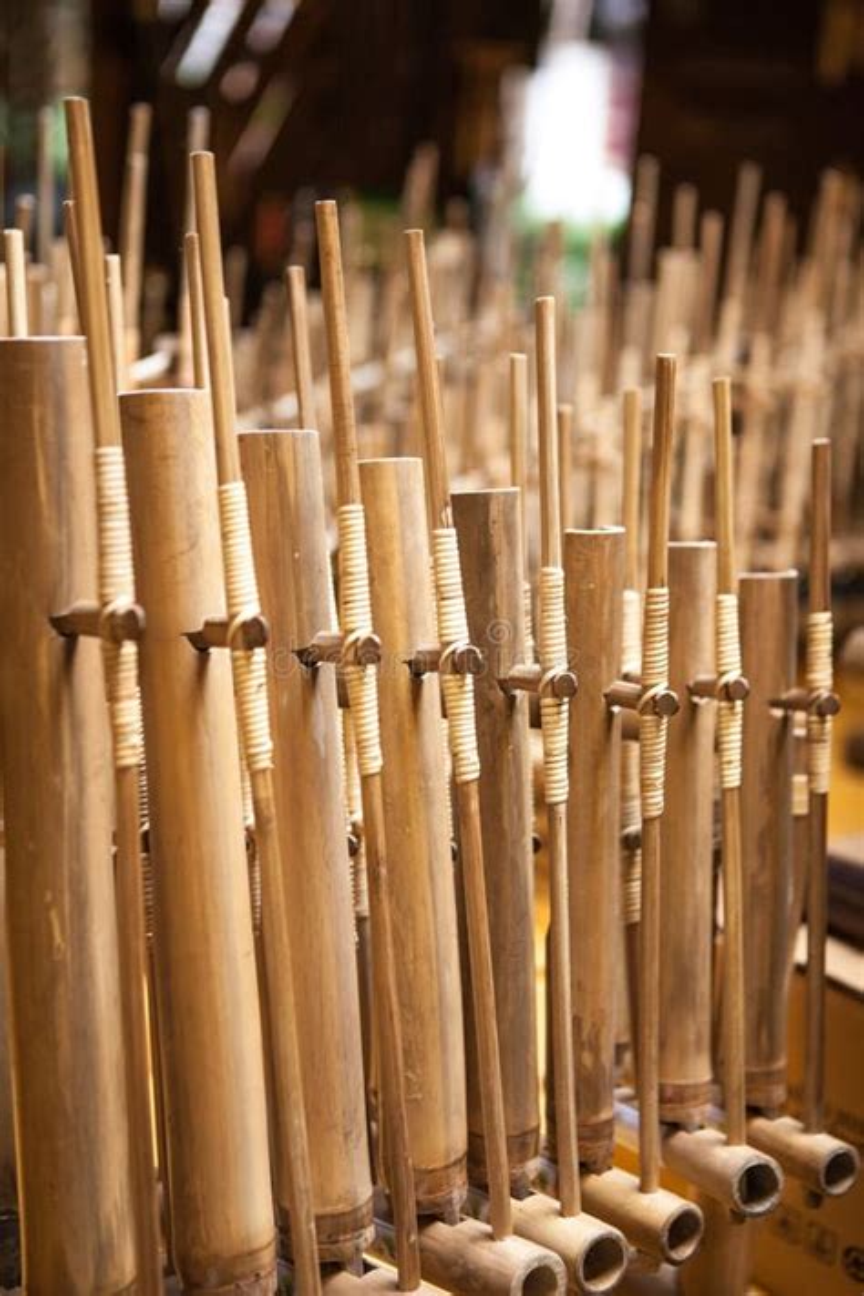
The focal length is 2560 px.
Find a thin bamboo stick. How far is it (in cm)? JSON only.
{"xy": [728, 761], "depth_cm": 126.4}
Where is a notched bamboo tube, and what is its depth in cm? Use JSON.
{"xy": [314, 832], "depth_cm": 115.3}
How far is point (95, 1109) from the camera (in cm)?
109.9
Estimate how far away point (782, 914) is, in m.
1.354
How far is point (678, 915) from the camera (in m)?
1.313
